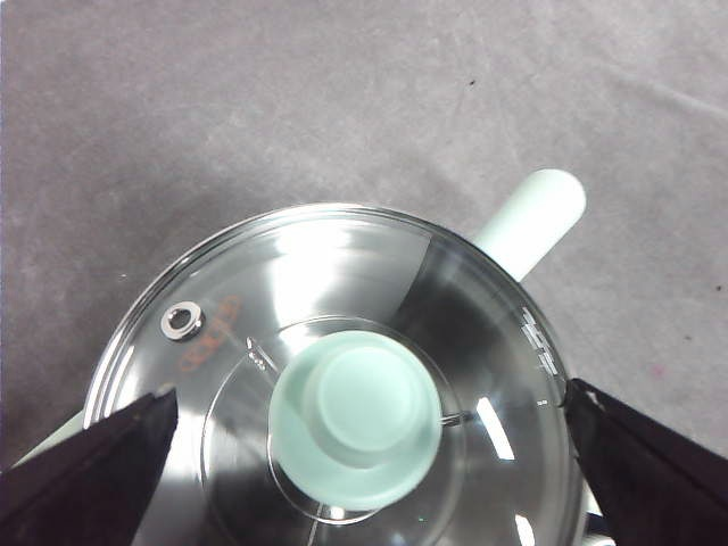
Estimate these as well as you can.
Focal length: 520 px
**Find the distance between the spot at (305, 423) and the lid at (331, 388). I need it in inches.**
About 0.6 inches apart.

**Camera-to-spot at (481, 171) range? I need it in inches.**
That's 15.4 inches.

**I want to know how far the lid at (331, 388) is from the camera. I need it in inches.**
Close to 5.0 inches.

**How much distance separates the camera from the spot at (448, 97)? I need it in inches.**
Estimated at 16.4 inches.

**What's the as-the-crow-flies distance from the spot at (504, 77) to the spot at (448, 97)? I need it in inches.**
Just about 2.2 inches.

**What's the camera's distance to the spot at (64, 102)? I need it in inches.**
Around 14.3 inches.

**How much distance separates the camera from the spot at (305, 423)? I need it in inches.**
Depth: 5.3 inches.

